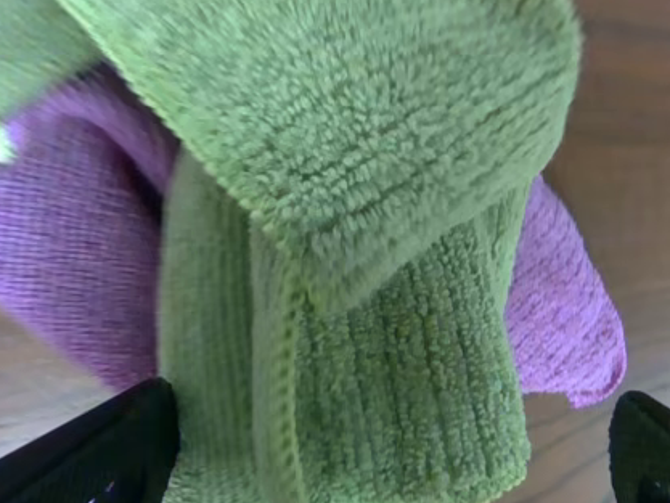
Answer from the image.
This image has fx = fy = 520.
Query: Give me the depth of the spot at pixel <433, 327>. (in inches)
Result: I'd say 3.7 inches.
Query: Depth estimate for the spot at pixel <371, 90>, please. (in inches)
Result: Approximately 3.4 inches.
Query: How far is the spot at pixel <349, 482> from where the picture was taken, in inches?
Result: That's 3.7 inches.
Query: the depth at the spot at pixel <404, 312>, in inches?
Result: Maybe 3.7 inches.
